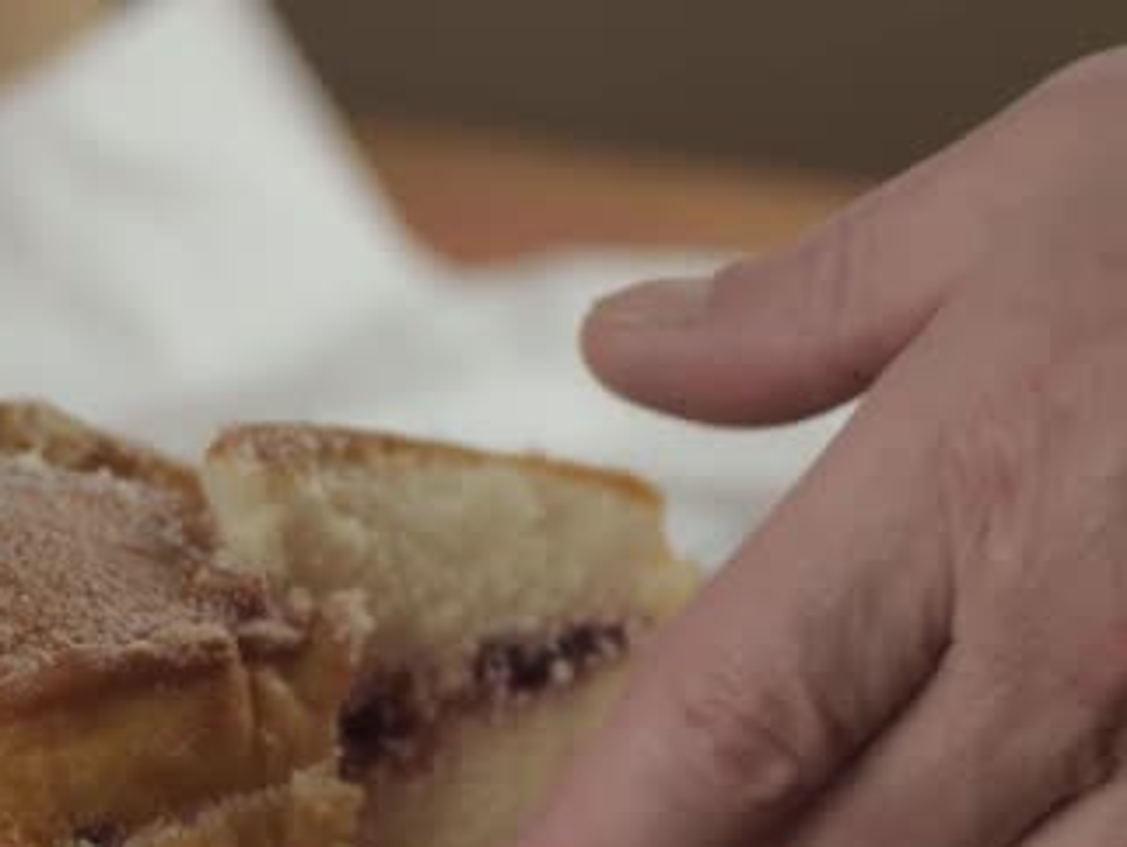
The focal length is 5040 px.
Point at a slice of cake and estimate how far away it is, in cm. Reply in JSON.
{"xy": [453, 628], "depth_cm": 78.8}
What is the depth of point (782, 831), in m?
0.744
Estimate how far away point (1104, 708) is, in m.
0.716
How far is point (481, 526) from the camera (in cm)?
78.1
